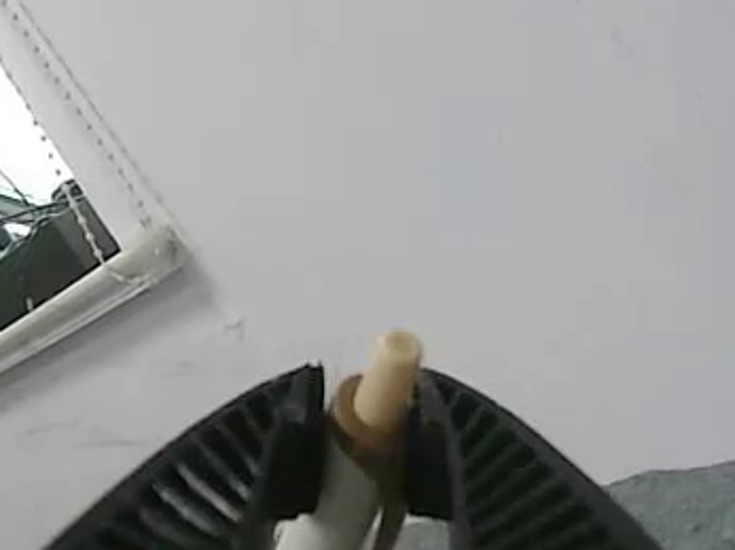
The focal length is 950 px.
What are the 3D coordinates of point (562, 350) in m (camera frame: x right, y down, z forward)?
(0.112, 0.043, 0.547)

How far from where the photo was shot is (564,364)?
55.3 cm

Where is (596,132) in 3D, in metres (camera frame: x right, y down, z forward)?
(0.114, -0.071, 0.466)

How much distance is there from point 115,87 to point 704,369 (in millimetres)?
420

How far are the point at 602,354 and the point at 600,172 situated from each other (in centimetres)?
11.3

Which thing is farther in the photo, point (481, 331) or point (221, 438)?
point (481, 331)

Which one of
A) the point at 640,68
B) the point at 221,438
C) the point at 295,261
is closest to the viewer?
the point at 221,438

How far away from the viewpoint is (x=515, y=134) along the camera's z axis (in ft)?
1.615

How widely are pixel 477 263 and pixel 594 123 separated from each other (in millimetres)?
121

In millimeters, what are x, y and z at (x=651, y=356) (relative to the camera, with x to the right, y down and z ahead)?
(154, 44, 515)

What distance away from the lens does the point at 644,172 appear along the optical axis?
18.18 inches

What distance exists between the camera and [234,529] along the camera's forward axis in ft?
0.323

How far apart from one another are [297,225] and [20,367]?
399 millimetres

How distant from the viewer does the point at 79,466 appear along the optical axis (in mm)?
924

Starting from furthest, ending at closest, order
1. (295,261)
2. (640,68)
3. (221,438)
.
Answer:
(295,261), (640,68), (221,438)

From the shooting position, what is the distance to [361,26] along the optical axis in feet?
1.697

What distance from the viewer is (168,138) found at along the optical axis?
649 mm

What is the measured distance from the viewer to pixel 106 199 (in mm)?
715

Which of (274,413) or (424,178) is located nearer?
(274,413)

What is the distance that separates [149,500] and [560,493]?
4.2cm

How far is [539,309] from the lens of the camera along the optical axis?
0.543 meters

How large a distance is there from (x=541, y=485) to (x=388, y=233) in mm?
479
